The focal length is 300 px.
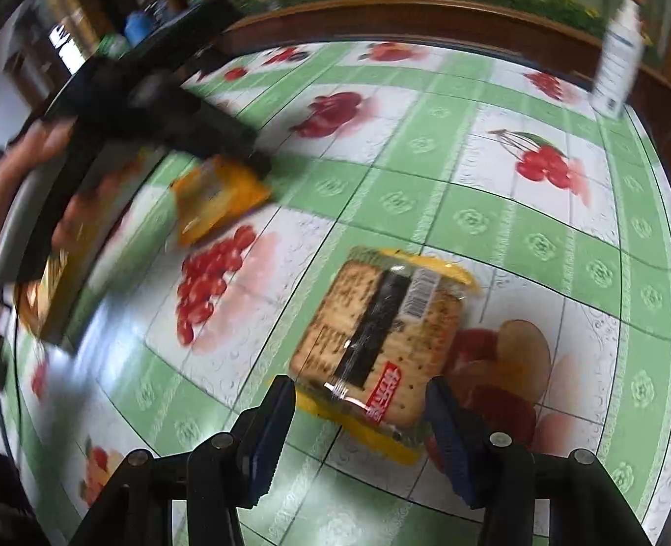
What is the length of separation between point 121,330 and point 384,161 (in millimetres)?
248

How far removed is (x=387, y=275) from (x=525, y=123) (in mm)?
220

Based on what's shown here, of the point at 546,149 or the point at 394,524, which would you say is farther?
the point at 546,149

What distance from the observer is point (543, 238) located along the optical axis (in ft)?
0.525

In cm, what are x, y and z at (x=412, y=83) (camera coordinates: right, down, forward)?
(7.9, -20.9, 27.7)

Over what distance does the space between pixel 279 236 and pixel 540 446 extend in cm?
20.1

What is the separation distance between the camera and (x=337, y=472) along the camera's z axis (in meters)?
0.123

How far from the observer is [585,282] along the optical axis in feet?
0.458

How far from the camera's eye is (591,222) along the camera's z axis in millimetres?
158

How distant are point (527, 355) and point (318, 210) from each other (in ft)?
0.520

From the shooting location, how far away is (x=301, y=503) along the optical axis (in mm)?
117

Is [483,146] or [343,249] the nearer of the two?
[343,249]

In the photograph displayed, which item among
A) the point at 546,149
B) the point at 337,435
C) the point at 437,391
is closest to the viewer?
the point at 437,391

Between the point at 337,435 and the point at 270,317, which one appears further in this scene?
the point at 270,317

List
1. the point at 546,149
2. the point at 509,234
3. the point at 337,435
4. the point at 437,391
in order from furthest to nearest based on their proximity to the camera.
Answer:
the point at 546,149, the point at 509,234, the point at 337,435, the point at 437,391

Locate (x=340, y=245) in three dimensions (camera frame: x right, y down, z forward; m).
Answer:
(0.003, -0.017, 0.187)

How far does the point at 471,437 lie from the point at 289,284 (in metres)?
0.137

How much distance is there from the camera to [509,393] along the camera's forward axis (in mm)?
123

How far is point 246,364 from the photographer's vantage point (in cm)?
16.1

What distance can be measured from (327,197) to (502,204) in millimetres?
121

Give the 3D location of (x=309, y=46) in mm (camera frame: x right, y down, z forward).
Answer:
(-52, -380, 402)

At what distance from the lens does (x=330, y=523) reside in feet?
0.360

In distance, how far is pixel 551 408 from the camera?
0.113 metres
